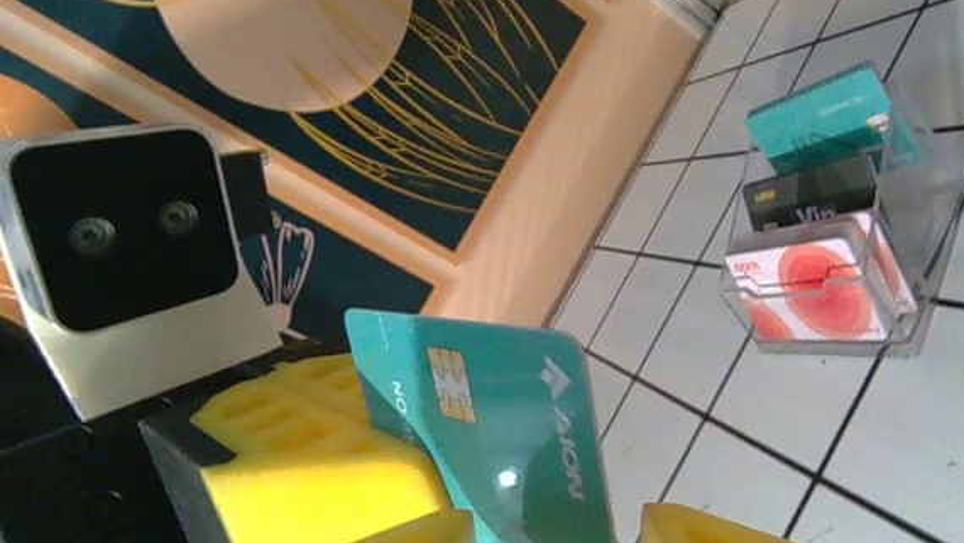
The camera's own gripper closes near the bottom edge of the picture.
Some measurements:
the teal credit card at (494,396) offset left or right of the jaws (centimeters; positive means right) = -0.8
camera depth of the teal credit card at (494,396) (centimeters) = 8.9
